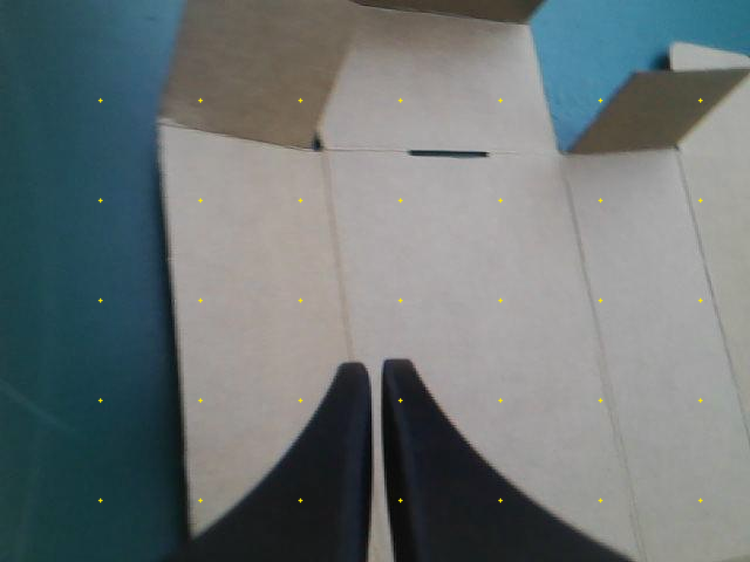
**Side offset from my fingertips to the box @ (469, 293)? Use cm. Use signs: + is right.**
6.5

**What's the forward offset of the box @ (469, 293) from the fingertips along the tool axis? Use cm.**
24.2

